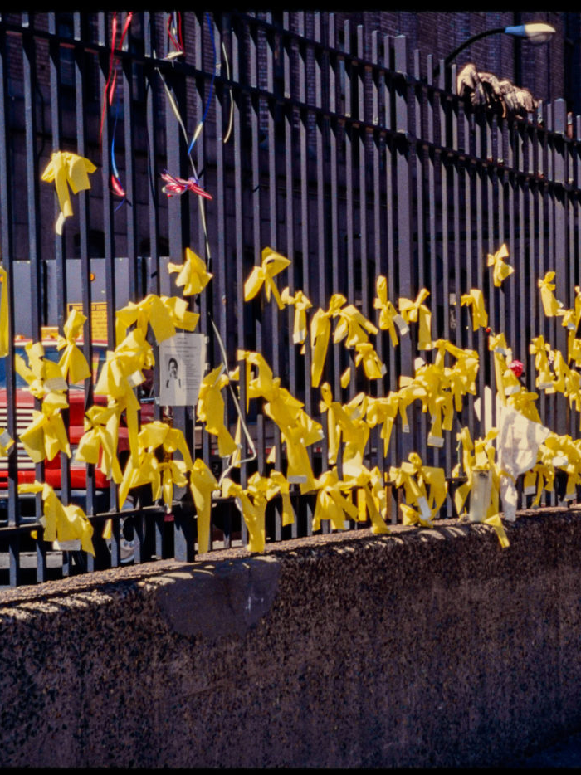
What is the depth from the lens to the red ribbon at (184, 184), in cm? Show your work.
Edges: (163, 191), (211, 195)
True size across the line of sight ≈ 15.3 cm
Size in pixels = √((211 − 163)² + (195 − 191)²) = 48 px
Focal length ≈ 2770 px
Distance from the camera = focal length × true size / size in pixels = 2770 × 15.3 / 48 = 882.9 cm
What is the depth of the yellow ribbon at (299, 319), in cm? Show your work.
Edges: (287, 287), (302, 344)
True size across the line of sight ≈ 20.8 cm
Size in pixels = √((302 − 287)² + (344 − 287)²) = 59 px
Distance from the camera = focal length × true size / size in pixels = 2770 × 20.8 / 59 = 976.5 cm
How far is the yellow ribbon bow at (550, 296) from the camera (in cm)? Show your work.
Edges: (546, 272), (556, 316)
True size across the line of sight ≈ 21.1 cm
Size in pixels = √((556 − 546)² + (316 − 272)²) = 45 px
Distance from the camera = focal length × true size / size in pixels = 2770 × 21.1 / 45 = 1298.8 cm
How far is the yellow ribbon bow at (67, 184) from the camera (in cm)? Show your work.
Edges: (91, 161), (55, 232)
True size across the line of sight ≈ 22.3 cm
Size in pixels = √((91 − 55)² + (232 − 161)²) = 80 px
Distance from the camera = focal length × true size / size in pixels = 2770 × 22.3 / 80 = 772.1 cm
